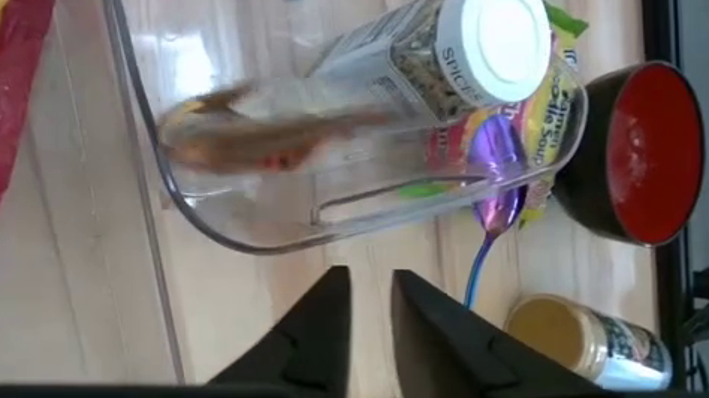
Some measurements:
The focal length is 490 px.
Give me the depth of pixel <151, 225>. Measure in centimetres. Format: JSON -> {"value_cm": 21.3}
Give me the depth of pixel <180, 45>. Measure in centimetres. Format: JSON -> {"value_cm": 21.7}
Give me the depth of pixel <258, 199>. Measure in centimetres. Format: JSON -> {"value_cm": 24.0}
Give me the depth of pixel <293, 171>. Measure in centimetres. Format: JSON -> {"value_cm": 25.0}
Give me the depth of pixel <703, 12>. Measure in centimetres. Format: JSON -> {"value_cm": 222.6}
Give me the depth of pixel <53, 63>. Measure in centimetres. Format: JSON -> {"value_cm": 19.0}
